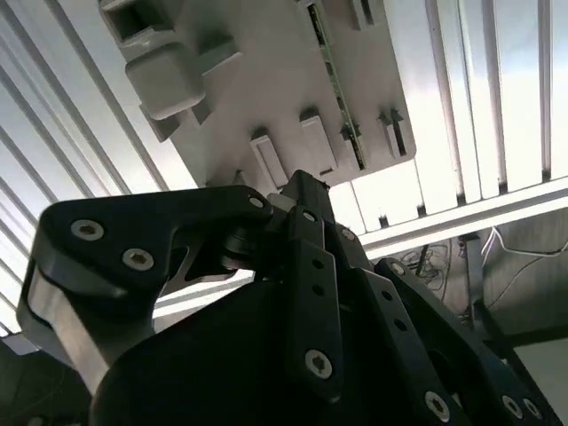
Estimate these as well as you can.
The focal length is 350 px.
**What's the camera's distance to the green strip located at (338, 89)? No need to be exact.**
0.29 meters

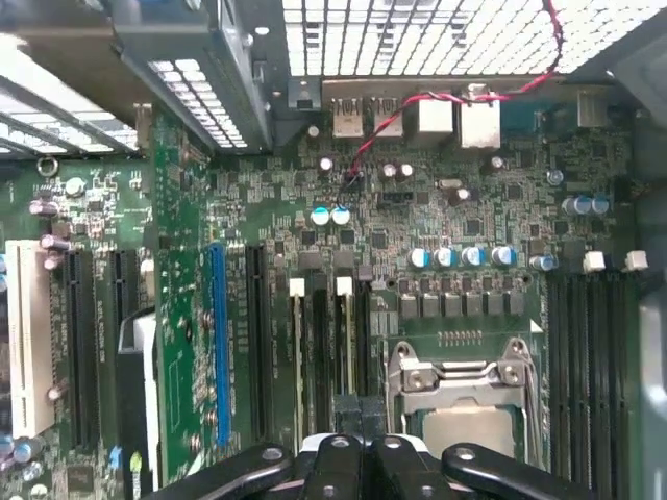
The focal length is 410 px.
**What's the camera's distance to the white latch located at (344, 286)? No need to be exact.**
0.19 meters

